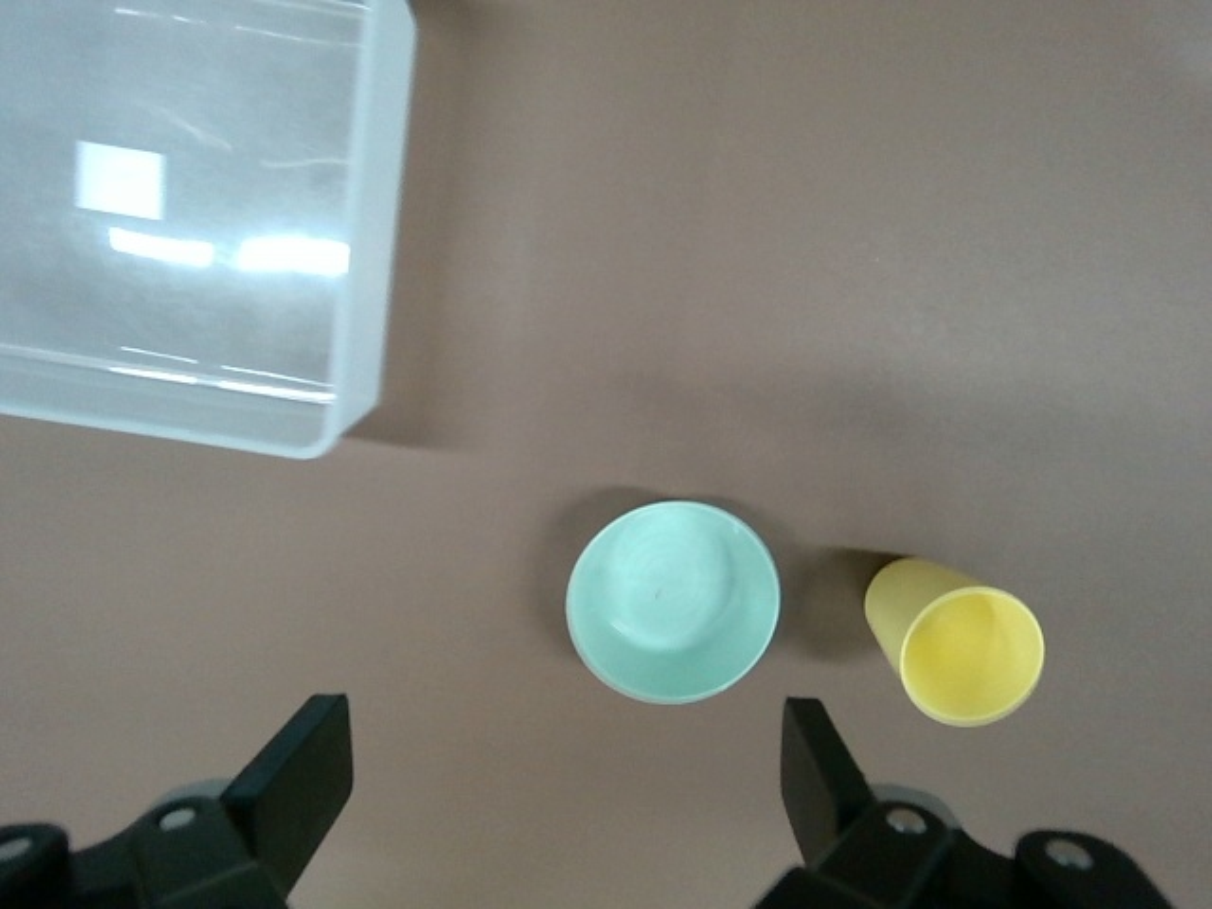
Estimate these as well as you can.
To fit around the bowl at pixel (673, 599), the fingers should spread 12 centimeters.
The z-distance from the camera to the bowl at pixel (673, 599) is 45 centimeters.
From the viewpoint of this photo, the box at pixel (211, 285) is 42 centimeters away.
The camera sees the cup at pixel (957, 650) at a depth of 41 centimeters.
